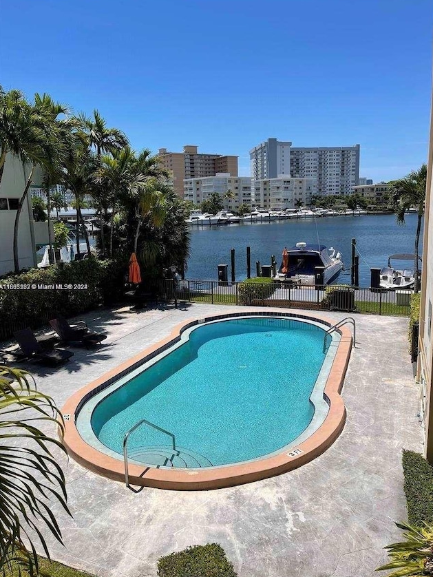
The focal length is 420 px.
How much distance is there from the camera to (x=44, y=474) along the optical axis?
103 inches

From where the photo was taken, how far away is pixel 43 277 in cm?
1530

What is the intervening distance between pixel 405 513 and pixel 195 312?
12.8 metres

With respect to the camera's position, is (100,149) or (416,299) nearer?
(416,299)

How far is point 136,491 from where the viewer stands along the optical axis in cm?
658

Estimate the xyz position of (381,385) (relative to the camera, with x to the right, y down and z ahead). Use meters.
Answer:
(3.99, 2.36, 10.23)

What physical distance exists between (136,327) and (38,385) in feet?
17.8

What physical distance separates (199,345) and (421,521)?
9919mm

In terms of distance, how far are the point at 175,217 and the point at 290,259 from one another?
875 cm

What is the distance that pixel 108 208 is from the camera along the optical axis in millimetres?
20809

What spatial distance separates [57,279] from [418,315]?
1234cm

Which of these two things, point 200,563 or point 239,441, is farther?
point 239,441

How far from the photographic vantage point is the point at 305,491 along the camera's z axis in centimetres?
642

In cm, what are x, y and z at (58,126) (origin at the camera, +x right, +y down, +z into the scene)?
(-641, -660, 1721)

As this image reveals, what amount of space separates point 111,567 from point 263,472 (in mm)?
2666

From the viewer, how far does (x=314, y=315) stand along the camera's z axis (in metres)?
16.5

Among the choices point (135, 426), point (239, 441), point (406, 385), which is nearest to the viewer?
point (135, 426)

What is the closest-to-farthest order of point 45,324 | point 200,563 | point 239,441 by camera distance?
point 200,563
point 239,441
point 45,324

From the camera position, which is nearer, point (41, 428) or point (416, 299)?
point (41, 428)

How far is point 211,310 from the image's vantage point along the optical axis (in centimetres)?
1816

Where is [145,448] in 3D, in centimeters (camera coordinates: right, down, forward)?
(-139, 315, 833)

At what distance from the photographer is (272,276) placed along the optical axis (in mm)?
28811

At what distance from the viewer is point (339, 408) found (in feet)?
29.0
